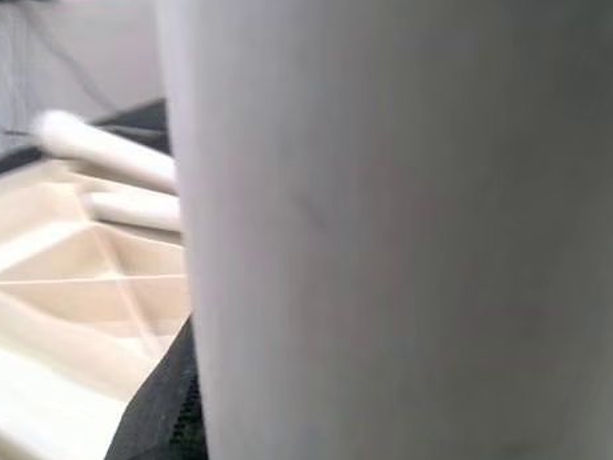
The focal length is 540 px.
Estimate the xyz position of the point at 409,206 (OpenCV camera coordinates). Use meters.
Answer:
(0.008, -0.002, 0.044)

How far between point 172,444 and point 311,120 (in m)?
0.042

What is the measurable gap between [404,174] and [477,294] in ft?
0.041

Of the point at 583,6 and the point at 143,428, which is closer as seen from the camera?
the point at 583,6

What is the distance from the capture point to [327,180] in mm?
46

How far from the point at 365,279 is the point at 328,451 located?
2.1 cm

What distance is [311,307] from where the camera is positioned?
0.167ft

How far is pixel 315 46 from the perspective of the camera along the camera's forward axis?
42mm

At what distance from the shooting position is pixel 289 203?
0.158ft

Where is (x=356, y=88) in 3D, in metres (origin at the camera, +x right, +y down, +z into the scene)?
(0.004, -0.011, 0.042)

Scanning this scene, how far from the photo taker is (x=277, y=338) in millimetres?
54

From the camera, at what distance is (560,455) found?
57 millimetres

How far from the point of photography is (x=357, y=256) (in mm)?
47

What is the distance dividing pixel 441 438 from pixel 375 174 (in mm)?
28

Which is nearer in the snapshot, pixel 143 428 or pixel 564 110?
pixel 564 110

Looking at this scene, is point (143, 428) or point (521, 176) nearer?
point (521, 176)

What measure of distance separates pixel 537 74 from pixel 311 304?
0.089ft

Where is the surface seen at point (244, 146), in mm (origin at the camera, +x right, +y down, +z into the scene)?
(-6, -8, 49)

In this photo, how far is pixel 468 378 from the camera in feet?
0.165

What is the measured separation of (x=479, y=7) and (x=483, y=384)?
0.109 ft

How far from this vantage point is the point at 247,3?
4.4 cm
